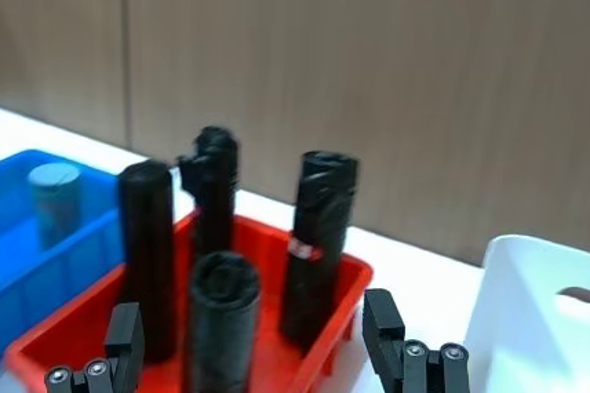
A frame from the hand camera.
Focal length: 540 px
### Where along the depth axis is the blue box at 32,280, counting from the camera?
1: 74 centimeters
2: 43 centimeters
2

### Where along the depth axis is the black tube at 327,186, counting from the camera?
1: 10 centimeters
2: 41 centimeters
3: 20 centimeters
2

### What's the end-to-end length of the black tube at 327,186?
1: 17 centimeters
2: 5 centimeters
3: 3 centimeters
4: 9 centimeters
1

